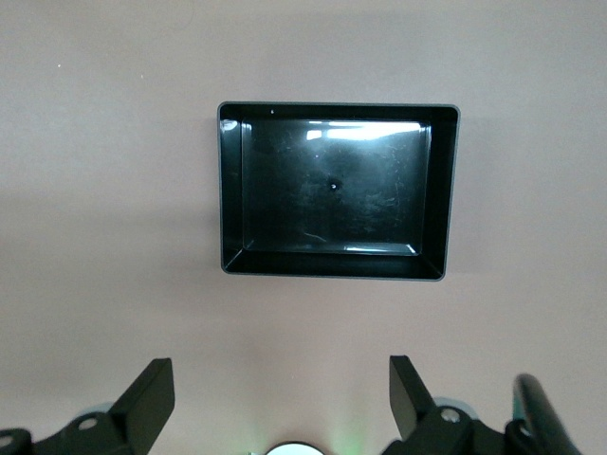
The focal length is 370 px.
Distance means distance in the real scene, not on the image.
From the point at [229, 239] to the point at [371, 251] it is 236 mm.
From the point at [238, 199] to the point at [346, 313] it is 273 mm.
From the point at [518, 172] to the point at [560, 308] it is 250 mm.
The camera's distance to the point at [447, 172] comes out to 521 mm.
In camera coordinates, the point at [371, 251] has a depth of 623 mm.
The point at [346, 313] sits 650 mm from the camera.
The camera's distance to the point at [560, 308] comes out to 622 mm.
